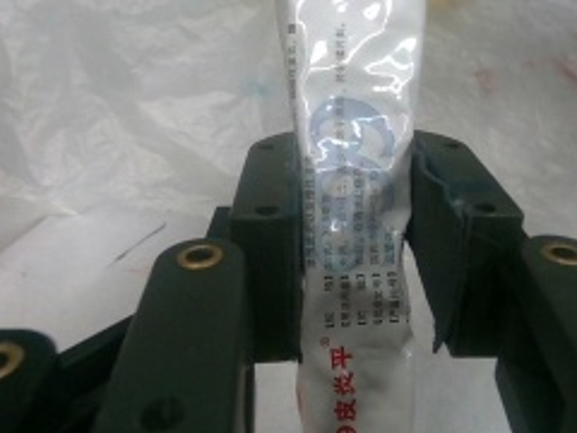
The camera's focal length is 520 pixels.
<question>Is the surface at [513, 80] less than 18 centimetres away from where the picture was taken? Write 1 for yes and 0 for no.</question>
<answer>0</answer>
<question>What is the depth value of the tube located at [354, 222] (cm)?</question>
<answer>9.3 centimetres</answer>
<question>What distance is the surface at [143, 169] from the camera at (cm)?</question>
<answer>20.2 centimetres</answer>
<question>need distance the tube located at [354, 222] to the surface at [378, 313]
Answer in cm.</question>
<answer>1.7 centimetres</answer>
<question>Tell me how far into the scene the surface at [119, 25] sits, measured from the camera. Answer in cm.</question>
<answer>24.0 centimetres</answer>
